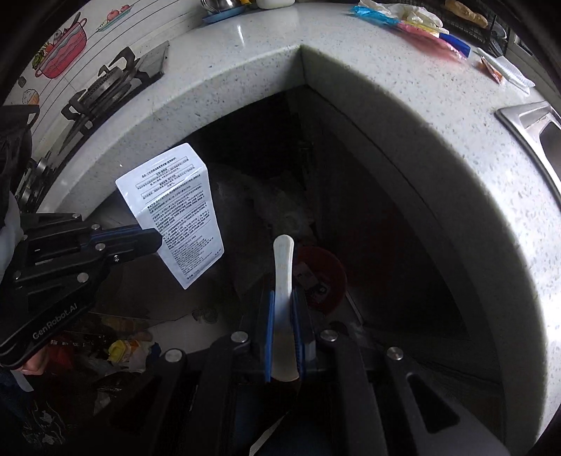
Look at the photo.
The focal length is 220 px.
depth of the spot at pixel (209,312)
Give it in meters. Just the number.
0.857
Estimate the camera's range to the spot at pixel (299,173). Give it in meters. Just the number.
0.554
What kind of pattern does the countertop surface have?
fine grey speckles
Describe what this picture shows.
A black gripper holds a white spoon in front of a speckled kitchen counter with a stove on the left, a sink on the right and a dim floor area below.
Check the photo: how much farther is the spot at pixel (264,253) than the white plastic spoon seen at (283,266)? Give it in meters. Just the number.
0.639
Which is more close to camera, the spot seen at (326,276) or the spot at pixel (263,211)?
spot at pixel (263,211)
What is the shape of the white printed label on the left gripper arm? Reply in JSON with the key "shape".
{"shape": "rectangular"}
